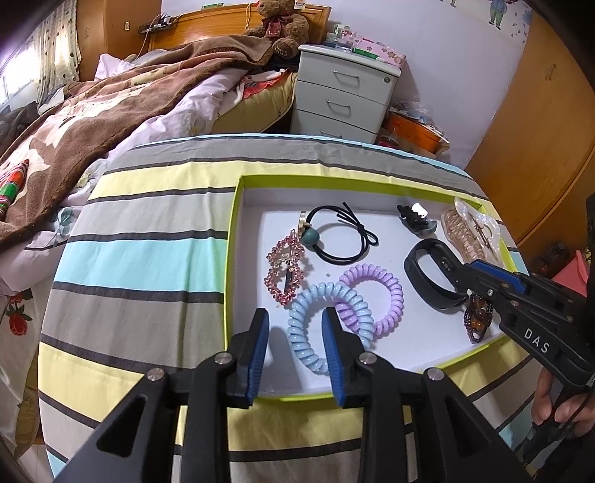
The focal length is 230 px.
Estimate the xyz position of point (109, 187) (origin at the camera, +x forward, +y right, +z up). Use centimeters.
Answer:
(18.6, -20.8, 7.7)

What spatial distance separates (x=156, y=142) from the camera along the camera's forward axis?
0.780ft

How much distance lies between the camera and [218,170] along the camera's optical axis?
0.210m

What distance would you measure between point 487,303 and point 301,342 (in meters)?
0.167

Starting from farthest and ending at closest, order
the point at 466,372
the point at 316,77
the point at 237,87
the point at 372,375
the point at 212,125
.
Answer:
the point at 316,77, the point at 237,87, the point at 212,125, the point at 466,372, the point at 372,375

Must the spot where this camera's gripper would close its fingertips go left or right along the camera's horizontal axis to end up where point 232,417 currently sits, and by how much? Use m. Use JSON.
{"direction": "left", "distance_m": 0.035}

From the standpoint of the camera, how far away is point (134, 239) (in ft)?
0.511

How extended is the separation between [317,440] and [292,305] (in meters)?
0.087

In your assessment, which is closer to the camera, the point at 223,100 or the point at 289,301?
the point at 289,301

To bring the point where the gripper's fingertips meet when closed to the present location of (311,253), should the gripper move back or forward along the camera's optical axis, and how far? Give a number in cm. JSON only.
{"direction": "forward", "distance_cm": 3.7}

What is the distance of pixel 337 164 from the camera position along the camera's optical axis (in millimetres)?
241

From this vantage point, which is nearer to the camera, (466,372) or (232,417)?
(232,417)

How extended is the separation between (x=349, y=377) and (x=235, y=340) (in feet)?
0.162

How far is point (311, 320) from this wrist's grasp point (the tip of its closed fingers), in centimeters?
1.6

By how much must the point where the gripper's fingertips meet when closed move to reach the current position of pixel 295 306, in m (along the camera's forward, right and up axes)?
(0.007, 0.001, 0.004)

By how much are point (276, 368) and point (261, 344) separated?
0.036 meters

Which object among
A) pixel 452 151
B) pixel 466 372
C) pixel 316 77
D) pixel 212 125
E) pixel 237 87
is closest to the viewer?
pixel 466 372

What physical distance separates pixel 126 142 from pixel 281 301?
44.5cm

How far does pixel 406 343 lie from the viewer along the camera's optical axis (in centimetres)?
13.8

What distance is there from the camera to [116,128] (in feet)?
1.099

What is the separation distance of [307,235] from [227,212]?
7.1 centimetres

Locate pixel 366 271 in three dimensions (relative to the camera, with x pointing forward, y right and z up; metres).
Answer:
(0.159, 0.052, -0.011)

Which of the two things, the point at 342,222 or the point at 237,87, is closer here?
the point at 342,222

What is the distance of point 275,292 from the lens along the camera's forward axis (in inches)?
5.75

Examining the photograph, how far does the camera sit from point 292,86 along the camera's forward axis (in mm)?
764

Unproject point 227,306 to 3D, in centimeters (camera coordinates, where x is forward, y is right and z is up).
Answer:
(10.9, -3.4, -2.6)

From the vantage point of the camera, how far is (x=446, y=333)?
14.5 centimetres
